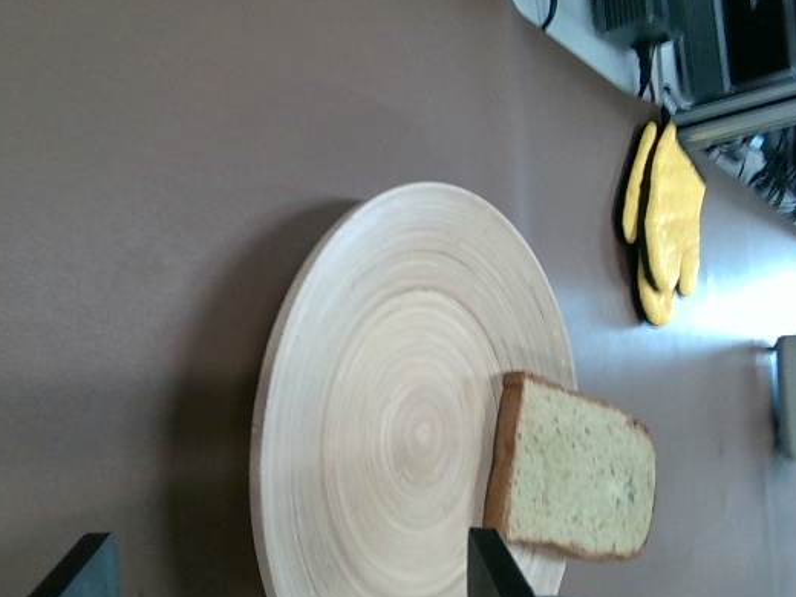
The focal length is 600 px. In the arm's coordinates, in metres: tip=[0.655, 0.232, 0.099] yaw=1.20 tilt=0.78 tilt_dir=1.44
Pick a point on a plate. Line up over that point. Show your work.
Plate: at (424, 299)
Where the gripper would land: (120, 486)
Offset right in the picture ≈ 0.187 m
Offset up in the picture ≈ 0.089 m
Picture right, in the arm's axes = (cos(yaw), sin(yaw)) = (cos(1.20), sin(1.20)) = (0.362, 0.932)
Picture up, in the arm's axes = (-sin(yaw), cos(yaw)) = (-0.932, 0.362)
Move = offset right × picture right + offset up × picture up = 0.187 × (0.362, 0.932) + 0.089 × (-0.932, 0.362) = (-0.015, 0.207) m
Target = tip + move = (0.655, 0.232) + (-0.015, 0.207) = (0.640, 0.439) m
Length of the move = √((-0.015)² + 0.207²) = 0.208 m
Lined up before moving (within 0.02 m)? 0.208 ≥ 0.02, so no
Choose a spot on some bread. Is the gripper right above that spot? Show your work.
Bread: at (570, 487)
Where the gripper would land: (120, 486)
Offset right in the picture ≈ 0.299 m
Offset up in the picture ≈ -0.039 m
Picture right, in the arm's axes = (cos(yaw), sin(yaw)) = (cos(1.20), sin(1.20)) = (0.362, 0.932)
Picture up, in the arm's axes = (-sin(yaw), cos(yaw)) = (-0.932, 0.362)
Move = offset right × picture right + offset up × picture up = 0.299 × (0.362, 0.932) + (-0.039) × (-0.932, 0.362) = (0.145, 0.265) m
Target = tip + move = (0.655, 0.232) + (0.145, 0.265) = (0.800, 0.497) m
Length of the move = √(0.145² + 0.265²) = 0.302 m
Lined up (within 0.02 m)? 0.302 ≥ 0.02, so no
